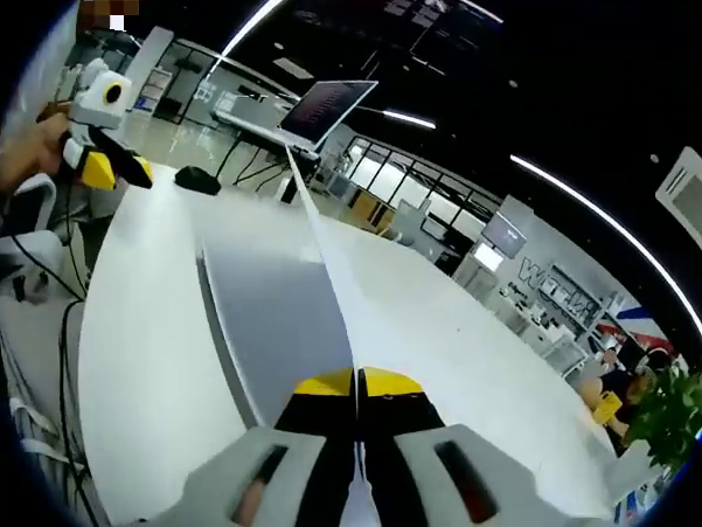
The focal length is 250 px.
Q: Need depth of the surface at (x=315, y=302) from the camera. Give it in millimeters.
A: Around 267 millimeters.
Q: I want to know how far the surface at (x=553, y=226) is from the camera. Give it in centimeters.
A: 379.7 centimeters.
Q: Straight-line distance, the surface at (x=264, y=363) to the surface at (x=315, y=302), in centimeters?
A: It comes to 12.0 centimeters.
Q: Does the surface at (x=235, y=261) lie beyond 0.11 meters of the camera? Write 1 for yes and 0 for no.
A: 1
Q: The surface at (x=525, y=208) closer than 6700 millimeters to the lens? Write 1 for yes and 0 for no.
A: 1
